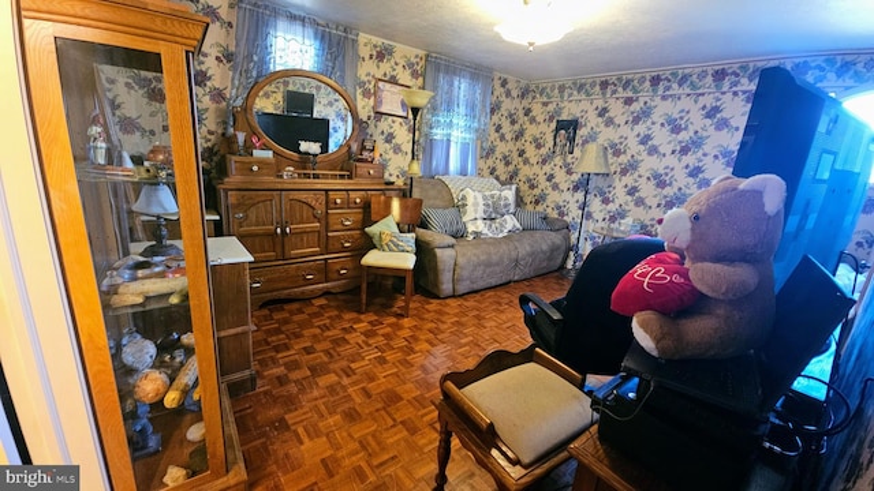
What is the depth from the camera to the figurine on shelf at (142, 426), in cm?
111.3
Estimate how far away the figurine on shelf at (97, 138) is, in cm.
94.5
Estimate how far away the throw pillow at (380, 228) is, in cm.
287.3
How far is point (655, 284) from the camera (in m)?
0.68
